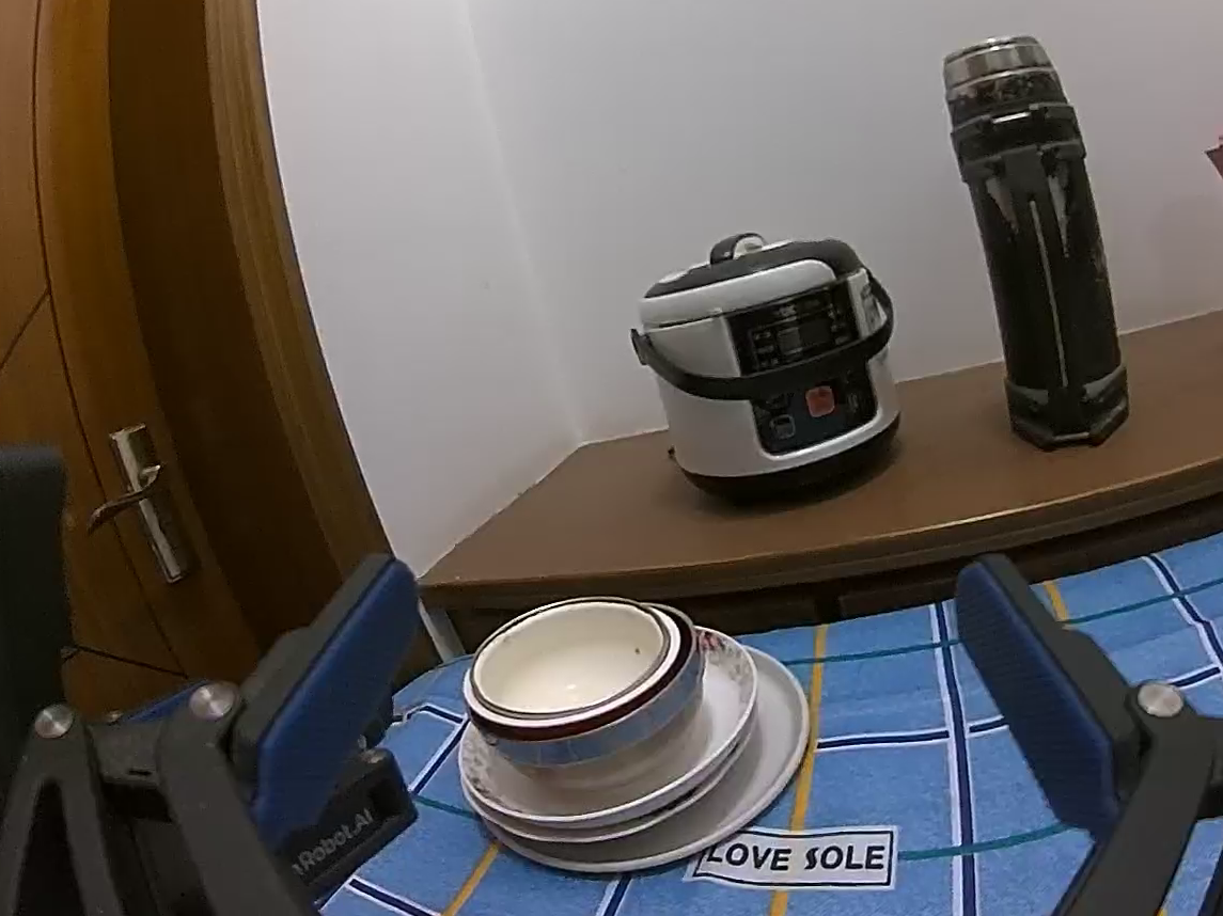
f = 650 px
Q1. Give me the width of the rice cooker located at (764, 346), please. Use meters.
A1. 0.207 meters

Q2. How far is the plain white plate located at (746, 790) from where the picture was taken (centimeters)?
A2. 28.6 centimeters

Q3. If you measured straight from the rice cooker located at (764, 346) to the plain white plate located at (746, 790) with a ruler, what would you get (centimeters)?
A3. 31.8 centimeters

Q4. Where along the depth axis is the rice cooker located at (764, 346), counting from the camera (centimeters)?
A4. 49.7 centimeters

